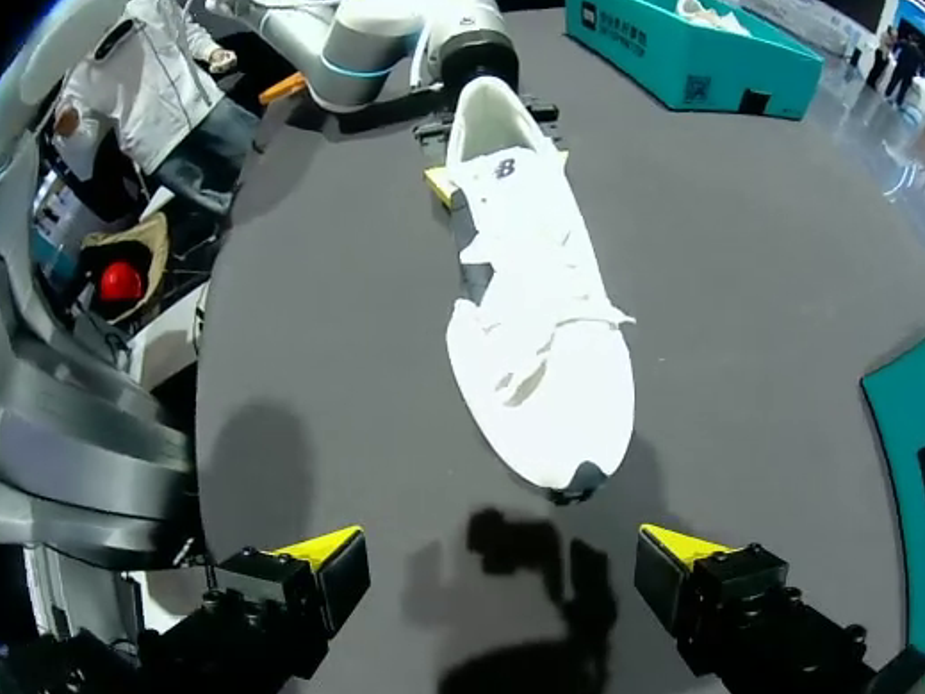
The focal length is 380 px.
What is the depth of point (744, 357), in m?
0.248
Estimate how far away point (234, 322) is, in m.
0.318
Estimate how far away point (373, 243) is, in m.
0.320
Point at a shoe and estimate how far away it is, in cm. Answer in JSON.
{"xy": [535, 343], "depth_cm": 19.6}
